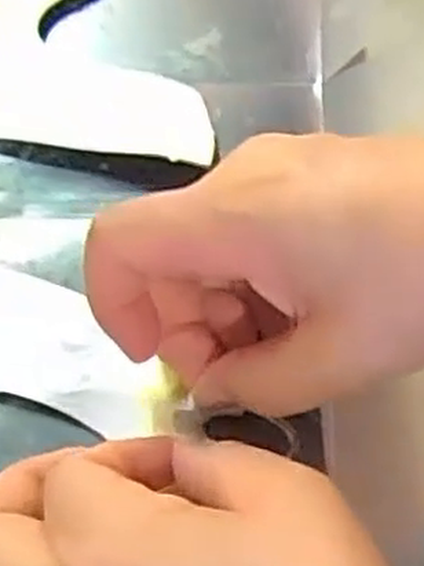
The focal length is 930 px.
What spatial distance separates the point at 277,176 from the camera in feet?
0.74

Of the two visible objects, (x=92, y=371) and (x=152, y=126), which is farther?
(x=152, y=126)

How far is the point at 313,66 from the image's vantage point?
33.2 centimetres

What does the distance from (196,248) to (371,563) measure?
0.09m

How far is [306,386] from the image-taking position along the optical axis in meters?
0.24

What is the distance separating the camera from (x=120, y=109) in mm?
316

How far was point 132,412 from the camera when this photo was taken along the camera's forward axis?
27.5 centimetres

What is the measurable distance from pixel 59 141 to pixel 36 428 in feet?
0.32

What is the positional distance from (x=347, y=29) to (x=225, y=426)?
14.8 centimetres

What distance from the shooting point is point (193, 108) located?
320 mm

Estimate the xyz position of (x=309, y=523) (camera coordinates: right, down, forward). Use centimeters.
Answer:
(2.2, 5.4, 20.5)

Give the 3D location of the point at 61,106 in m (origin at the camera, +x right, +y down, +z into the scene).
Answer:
(-0.050, -0.058, 0.319)

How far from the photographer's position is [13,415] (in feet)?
0.91

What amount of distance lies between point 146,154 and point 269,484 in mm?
129

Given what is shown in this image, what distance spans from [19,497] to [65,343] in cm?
5.8

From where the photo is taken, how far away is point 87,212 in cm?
31.0

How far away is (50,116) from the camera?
0.32m

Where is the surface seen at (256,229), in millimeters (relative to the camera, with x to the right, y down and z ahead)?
(11, -13, 221)

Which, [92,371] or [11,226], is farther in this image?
[11,226]

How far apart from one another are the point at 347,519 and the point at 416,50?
1.26 metres
